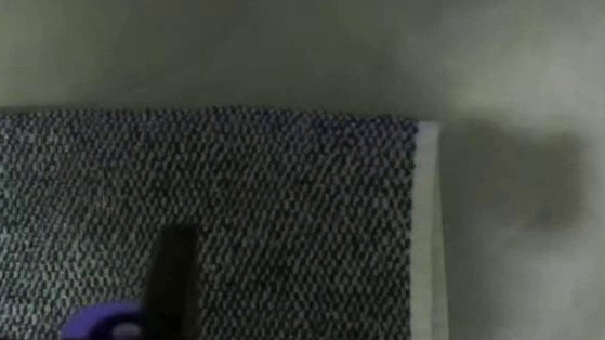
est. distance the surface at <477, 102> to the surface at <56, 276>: 0.169m.
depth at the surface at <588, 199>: 0.295m.
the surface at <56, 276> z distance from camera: 0.287m.
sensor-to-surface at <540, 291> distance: 0.291m.
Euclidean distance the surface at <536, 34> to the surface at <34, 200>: 0.199m.
